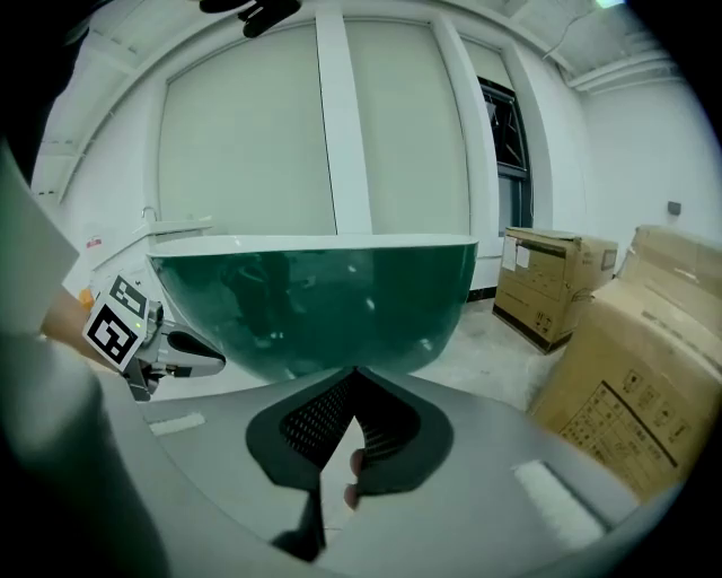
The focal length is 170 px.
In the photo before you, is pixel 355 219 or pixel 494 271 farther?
pixel 494 271

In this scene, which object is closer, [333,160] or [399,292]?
[399,292]

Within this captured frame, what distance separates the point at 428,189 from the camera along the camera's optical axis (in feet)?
3.296

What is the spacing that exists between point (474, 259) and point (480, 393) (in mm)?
483

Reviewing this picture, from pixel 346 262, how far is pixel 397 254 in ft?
0.388

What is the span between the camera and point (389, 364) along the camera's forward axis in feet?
1.740

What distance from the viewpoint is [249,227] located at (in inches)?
39.96

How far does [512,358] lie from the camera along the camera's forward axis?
1.896ft

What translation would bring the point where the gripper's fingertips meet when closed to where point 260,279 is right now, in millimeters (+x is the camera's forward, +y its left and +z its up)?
(210, 196, 65)

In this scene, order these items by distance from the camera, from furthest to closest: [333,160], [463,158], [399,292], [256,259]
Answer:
[463,158] > [333,160] > [399,292] > [256,259]

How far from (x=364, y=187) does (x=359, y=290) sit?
28.88 inches

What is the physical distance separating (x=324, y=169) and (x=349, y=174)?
0.225 meters

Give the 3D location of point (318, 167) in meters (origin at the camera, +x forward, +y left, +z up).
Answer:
(0.933, 0.261, 0.742)

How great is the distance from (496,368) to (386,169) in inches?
48.14

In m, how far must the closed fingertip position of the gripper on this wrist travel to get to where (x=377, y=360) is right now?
0.436

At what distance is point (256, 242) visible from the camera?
82.6 cm

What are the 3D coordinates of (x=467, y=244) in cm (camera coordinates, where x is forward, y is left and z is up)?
(42.7, -30.3, 11.5)

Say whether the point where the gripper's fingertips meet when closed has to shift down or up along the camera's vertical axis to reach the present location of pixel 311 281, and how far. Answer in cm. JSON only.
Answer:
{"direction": "up", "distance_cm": 6.1}

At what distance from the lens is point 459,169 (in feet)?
3.147

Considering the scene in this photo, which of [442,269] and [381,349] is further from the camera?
[381,349]

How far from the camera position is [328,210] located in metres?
1.028

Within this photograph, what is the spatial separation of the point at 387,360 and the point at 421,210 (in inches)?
38.24

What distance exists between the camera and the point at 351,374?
96 millimetres

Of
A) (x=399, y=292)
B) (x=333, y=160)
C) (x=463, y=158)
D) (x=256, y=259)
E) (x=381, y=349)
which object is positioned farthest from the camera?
(x=463, y=158)

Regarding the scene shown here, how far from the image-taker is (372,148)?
904 mm

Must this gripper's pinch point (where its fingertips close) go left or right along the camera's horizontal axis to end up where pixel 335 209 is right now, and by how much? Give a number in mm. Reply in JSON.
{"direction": "left", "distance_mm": 131}

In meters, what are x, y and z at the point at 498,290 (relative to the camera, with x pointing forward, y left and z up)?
(0.853, -0.822, -0.032)
